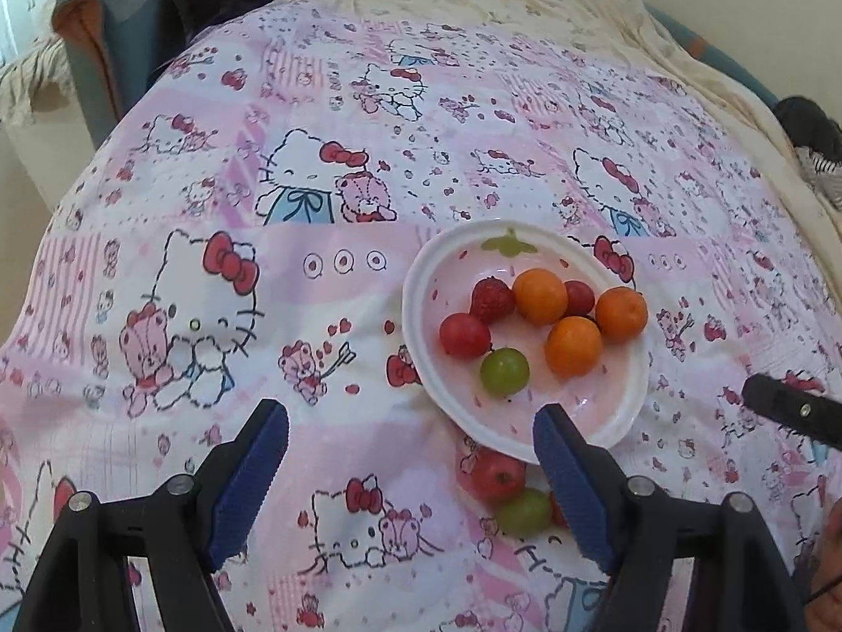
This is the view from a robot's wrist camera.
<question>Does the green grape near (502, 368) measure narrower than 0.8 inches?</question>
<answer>No.</answer>
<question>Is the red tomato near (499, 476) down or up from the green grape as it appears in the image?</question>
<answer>Down.</answer>
